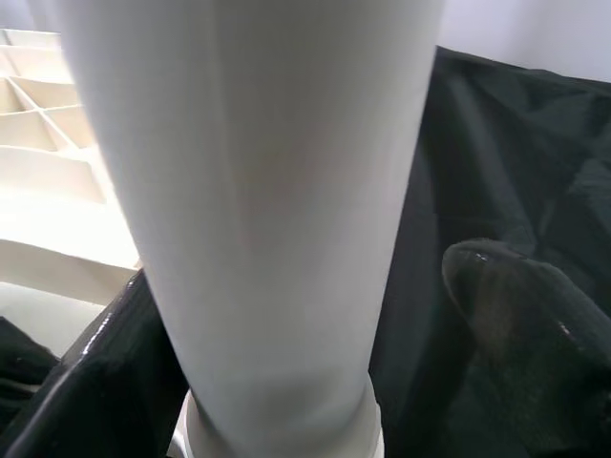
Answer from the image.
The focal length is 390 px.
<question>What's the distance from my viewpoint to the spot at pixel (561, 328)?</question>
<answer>6 cm</answer>
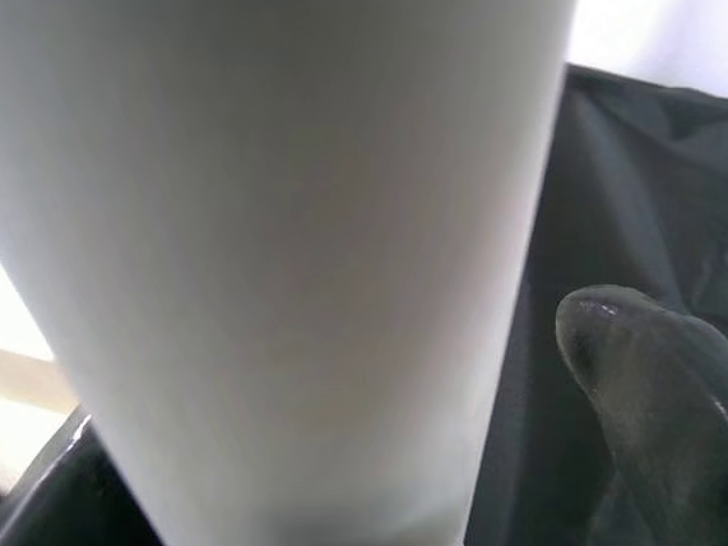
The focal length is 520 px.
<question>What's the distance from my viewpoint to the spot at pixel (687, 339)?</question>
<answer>7 cm</answer>
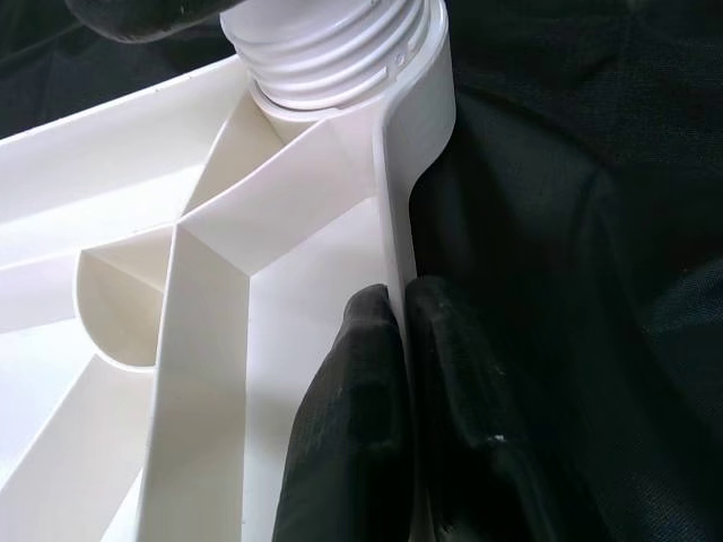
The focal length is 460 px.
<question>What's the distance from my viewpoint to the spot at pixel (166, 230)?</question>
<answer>13 cm</answer>
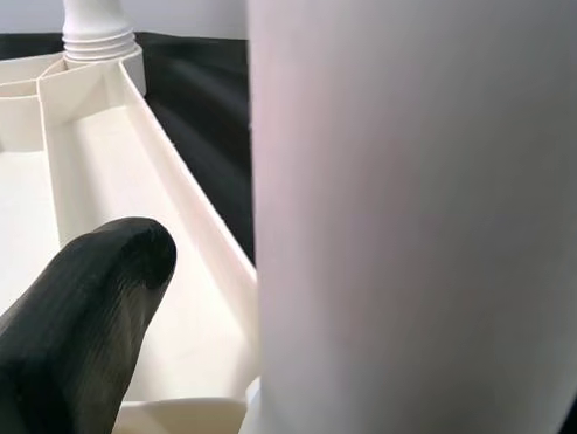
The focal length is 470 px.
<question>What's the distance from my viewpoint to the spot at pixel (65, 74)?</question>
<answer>32 cm</answer>
